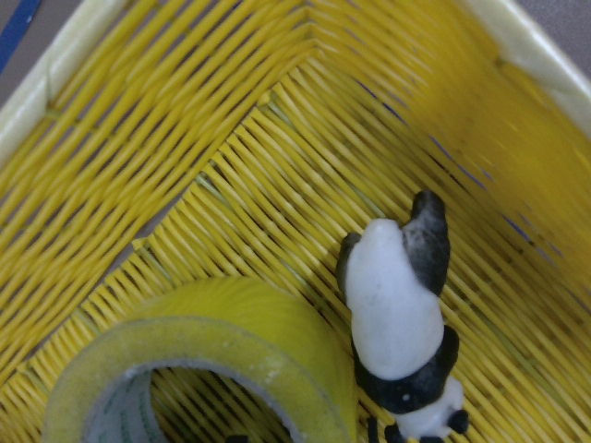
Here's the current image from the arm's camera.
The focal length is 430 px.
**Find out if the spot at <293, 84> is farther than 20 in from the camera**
no

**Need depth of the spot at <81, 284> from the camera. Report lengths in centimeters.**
around 18.8 cm

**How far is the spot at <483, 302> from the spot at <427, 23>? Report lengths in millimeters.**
around 108 mm

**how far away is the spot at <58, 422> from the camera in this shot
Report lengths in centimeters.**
around 14.8 cm

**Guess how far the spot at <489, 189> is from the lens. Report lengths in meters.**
around 0.157 m

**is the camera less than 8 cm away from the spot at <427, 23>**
no

